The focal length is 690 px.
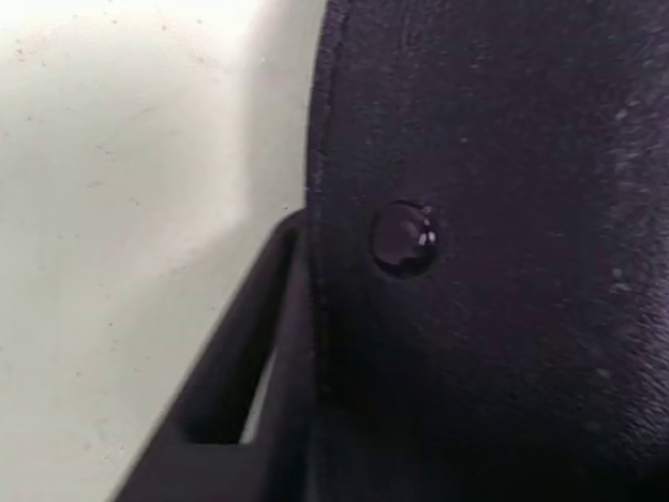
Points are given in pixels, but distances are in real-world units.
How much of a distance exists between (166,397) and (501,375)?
2.84 inches

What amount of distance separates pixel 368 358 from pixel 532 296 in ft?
0.090

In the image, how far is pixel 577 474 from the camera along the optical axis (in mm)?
91

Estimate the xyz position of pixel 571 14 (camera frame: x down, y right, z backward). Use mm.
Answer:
(-30, 30, -84)

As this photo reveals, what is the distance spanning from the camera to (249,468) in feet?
0.268

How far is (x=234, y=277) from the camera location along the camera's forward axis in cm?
13.6

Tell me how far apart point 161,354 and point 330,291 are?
4.8cm

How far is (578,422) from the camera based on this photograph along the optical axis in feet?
0.296

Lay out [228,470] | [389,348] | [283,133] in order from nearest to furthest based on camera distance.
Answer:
[228,470], [389,348], [283,133]

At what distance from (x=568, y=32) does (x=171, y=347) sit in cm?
9.3

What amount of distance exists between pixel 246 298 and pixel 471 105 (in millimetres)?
46

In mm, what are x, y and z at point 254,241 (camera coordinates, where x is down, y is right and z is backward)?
(-2, -15, -134)

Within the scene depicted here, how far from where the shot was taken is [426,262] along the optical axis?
98mm

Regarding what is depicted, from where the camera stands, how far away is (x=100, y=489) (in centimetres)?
14.4

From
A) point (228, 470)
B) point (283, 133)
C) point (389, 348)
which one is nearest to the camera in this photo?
point (228, 470)

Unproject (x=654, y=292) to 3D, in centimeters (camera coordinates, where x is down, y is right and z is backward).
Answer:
(0.5, 4.1, -8.4)

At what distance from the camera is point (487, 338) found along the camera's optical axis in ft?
0.312

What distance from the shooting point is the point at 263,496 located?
7.8 centimetres

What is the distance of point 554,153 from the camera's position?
0.088 metres

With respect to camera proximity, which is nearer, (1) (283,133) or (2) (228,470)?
(2) (228,470)

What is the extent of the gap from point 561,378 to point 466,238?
2.3cm

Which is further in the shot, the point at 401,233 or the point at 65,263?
the point at 65,263

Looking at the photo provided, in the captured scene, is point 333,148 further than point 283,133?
No
